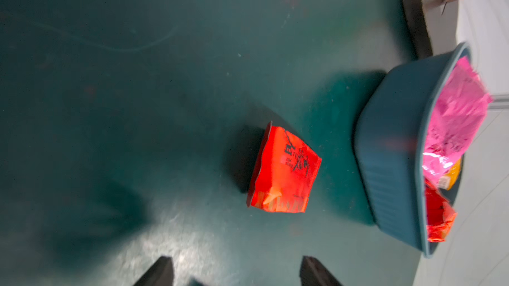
Q1. Find the gripper displacement, left-right and up-down in the camera view, that aligns it with the red packet at (x=286, y=169).
A1. Shift it 3.4 centimeters to the right and 2.4 centimeters up.

Q2. The pink bag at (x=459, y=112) closer than 16 centimeters to the fingertips? Yes or no?
A2. no

Q3. please estimate depth for the red packet at (x=286, y=169)
A3. Roughly 13.5 centimeters from the viewpoint.

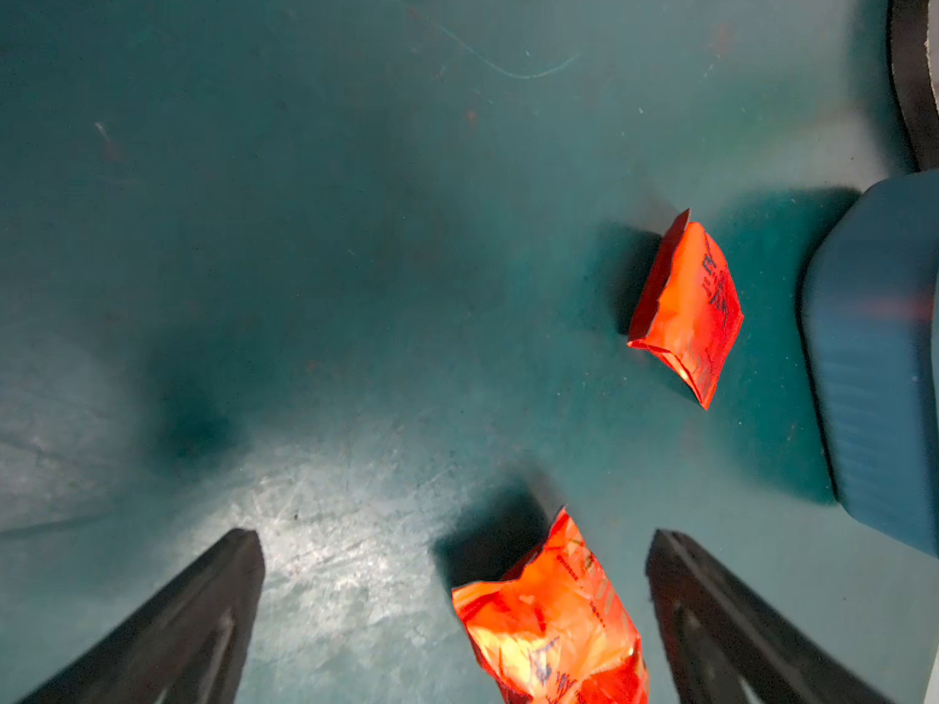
Q4. Find the gripper displacement, left-right and up-down in the camera view, that aligns it with the orange tea bag at (x=551, y=630).
A4. Shift it 3.2 centimeters to the right and 6.6 centimeters down.

Q5. The red packet at (x=687, y=322) closer than 7.9 centimeters to the fingertips? Yes or no?
A5. no

Q6. please estimate depth for the orange tea bag at (x=551, y=630)
A6. Roughly 14.5 centimeters from the viewpoint.

